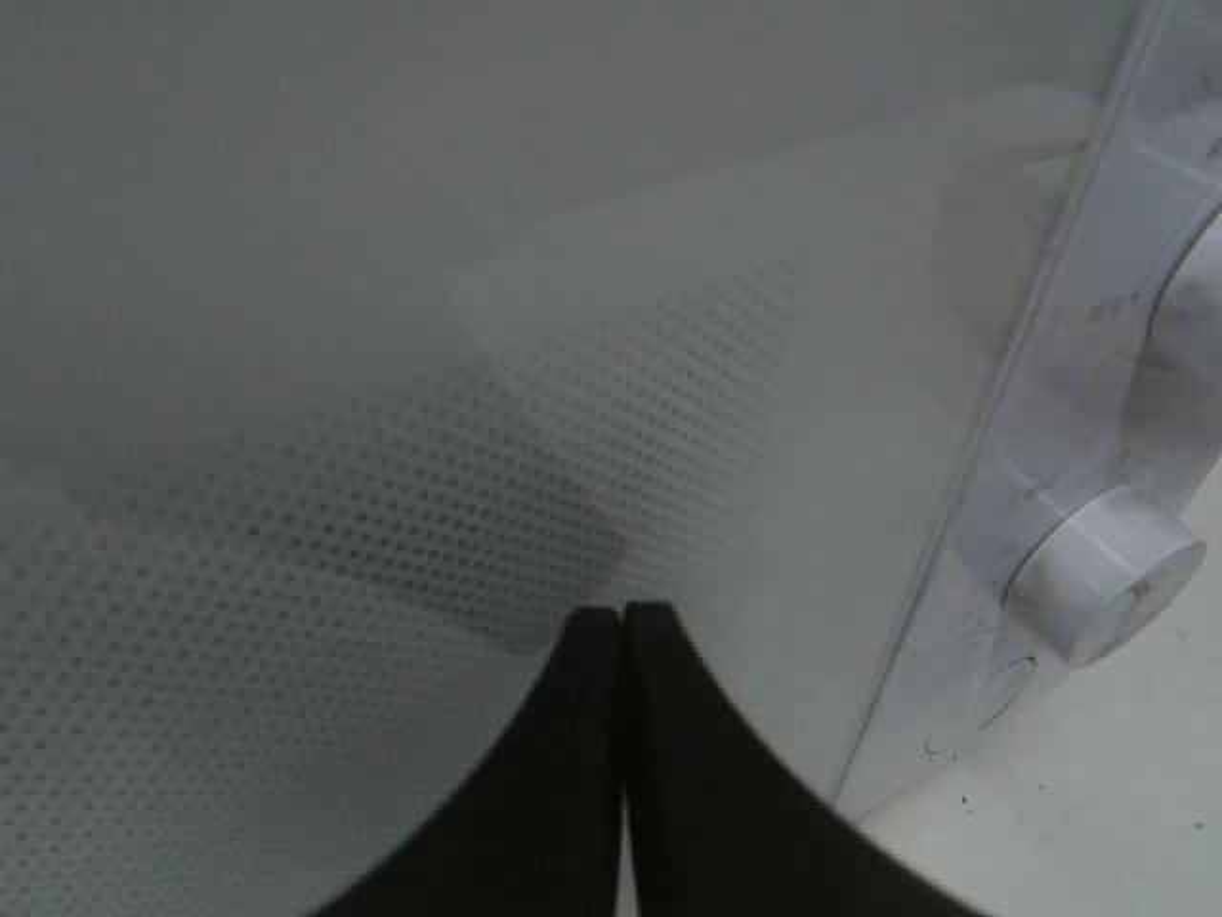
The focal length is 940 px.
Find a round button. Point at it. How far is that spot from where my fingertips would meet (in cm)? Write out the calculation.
Where the fingertips would meet: at (606, 664), depth ≈ 12.1 cm
Round button: at (1114, 564), depth ≈ 21.8 cm
Forward = object depth − fingertip depth = 21.8 − 12.1 = 9.7 cm
Right of the fingertips ≈ 11.6 cm
Down from the fingertips ≈ 0.2 cm
Distance = √(forward² + right² + down²) = √(9.7² + 11.6² + 0.2²) = 15.1 cm
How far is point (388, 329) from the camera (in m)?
0.095
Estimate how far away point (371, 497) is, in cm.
10.5
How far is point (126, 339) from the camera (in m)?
0.082
